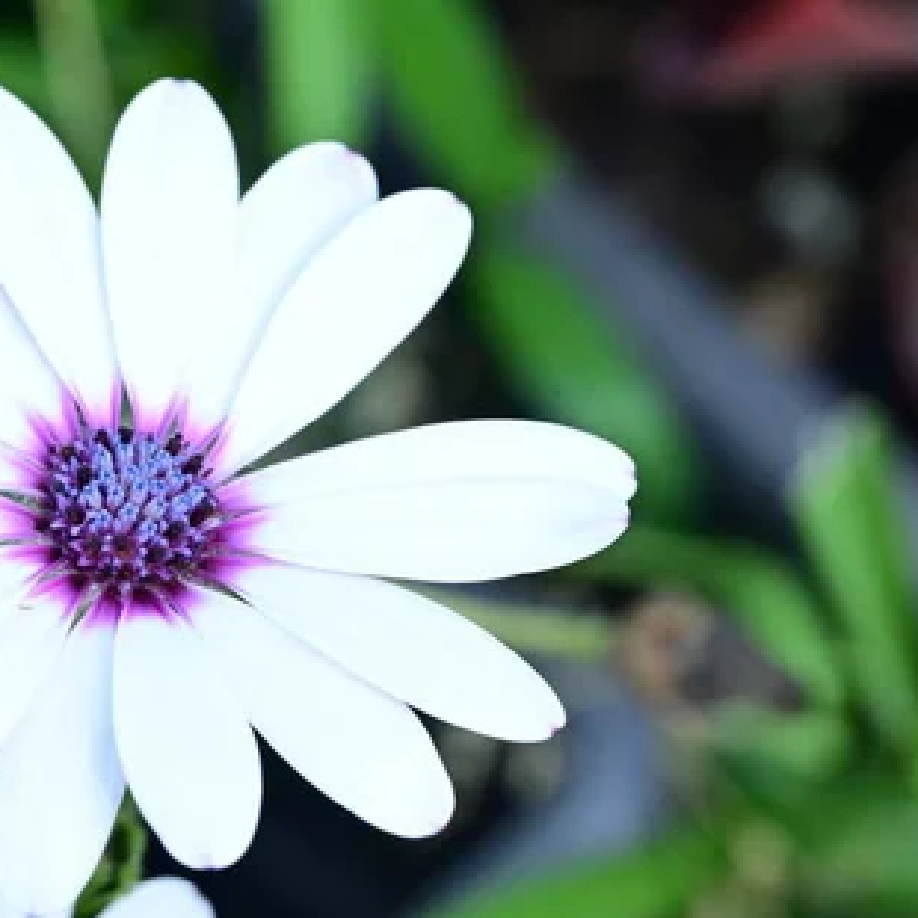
How far away does the white daisy flower seen at <114, 496> sit from the point where this was shot? (Unit: millimetres) Answer in a sentence.
The camera is 220 mm from the white daisy flower seen at <114, 496>.
Tell me: the spot at pixel <753, 469> or the spot at pixel <42, 265>, which is nearer the camera? Answer in a sentence.
The spot at pixel <42, 265> is the nearer one.
Which one is closer up, the spot at pixel <709, 880> or the white flower petal seen at <445, 460>? Answer in a sentence.
The white flower petal seen at <445, 460> is nearer the lens.
At what distance from the camera does the flower disc florets seen at <128, 513> appear? (Unit: millimetres) Answer in a sentence.
It's about 217 mm away.
I'd like the distance from the camera to the spot at pixel <288, 801>. (Unit: millimetres) Answer in a sentence.
Its depth is about 400 mm.
